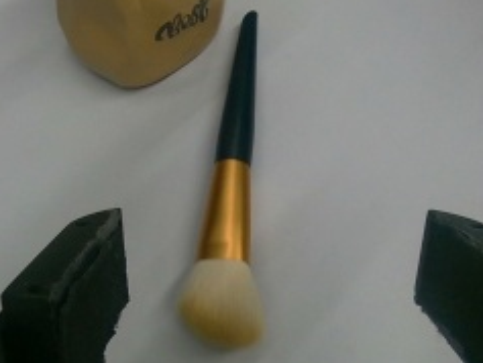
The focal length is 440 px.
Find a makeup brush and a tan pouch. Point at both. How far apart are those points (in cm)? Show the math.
Makeup brush: at (229, 196), depth: about 18.7 cm
Tan pouch: at (135, 21), depth: about 18.9 cm
Offset across the image: about 8.5 cm
Depth offset = 18.9 - 18.7 = 0.2 cm
Straight-line distance = sqrt(offset across the image^2 + depth offset^2) = sqrt(8.5^2 + 0.2^2) = 8.5 cm
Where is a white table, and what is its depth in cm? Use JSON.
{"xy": [465, 96], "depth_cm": 23.8}
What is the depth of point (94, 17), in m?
0.191
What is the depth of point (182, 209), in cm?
20.1
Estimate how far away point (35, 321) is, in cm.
6.6
